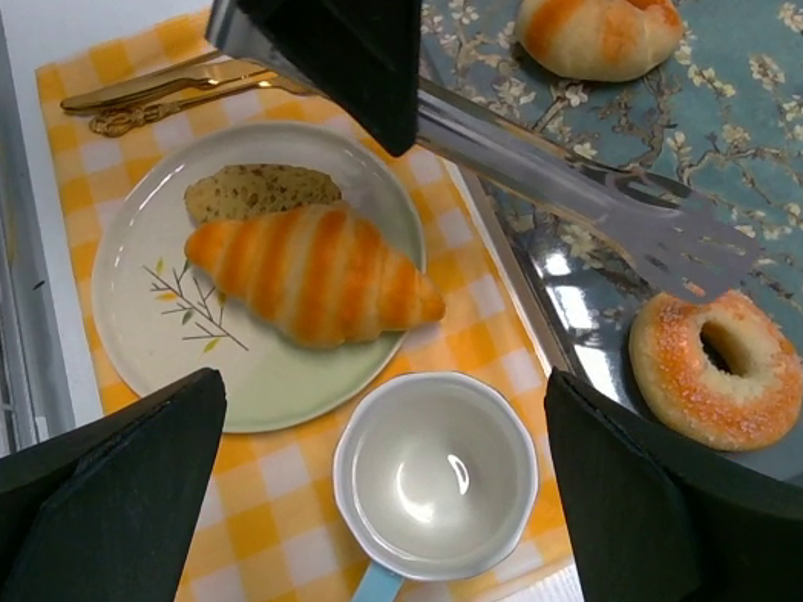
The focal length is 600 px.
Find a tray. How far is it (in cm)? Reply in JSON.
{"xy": [768, 111], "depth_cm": 40.5}
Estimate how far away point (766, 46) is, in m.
0.421
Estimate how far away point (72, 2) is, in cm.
47.7
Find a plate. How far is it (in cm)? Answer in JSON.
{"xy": [166, 325], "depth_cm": 37.5}
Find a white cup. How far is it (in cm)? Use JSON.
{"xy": [434, 455], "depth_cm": 27.2}
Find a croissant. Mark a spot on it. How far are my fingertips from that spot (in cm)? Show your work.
Where the fingertips would meet: pixel (384, 385), depth ≈ 14.9 cm
Croissant: pixel (314, 270), depth ≈ 31.9 cm
Ahead = object depth − fingertip depth = 31.9 − 14.9 = 17.0 cm
Right of the fingertips ≈ -4.4 cm
Down from the fingertips ≈ -4.2 cm
Total distance = √(ahead² + right² + down²) = √(17.0² + (-4.4)² + (-4.2)²) = 18.1 cm
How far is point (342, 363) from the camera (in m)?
0.362
